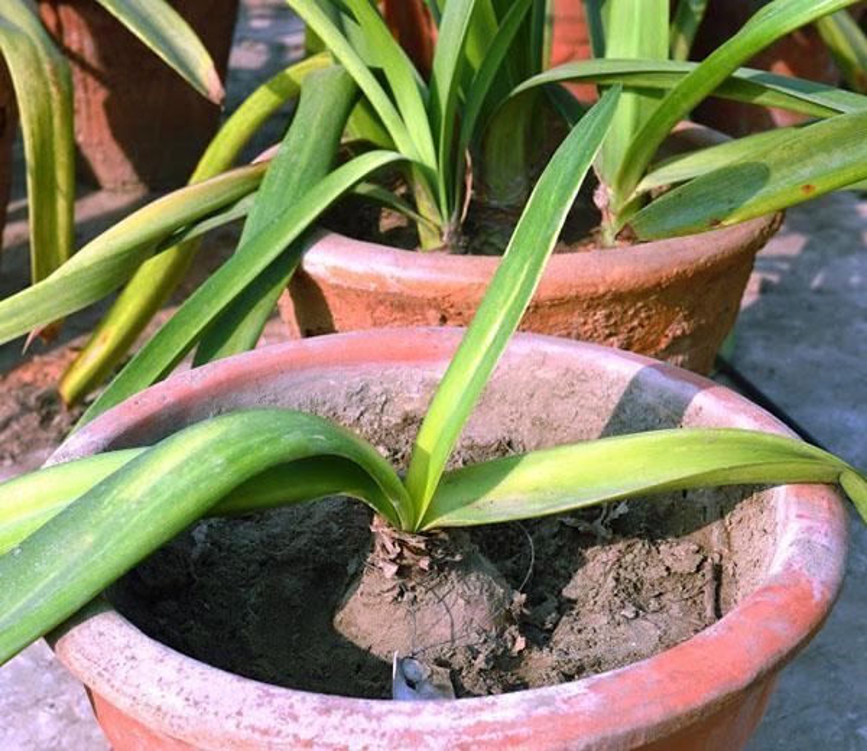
- range to the background clay pot located at (x=562, y=304) (feet): 4.1
- the clay pot rim located at (x=558, y=269) distance from lens (feet): 4.1
- depth of pixel (x=294, y=260) (feet): 4.2
- distance from camera to pixel (x=708, y=312) (feet): 4.4
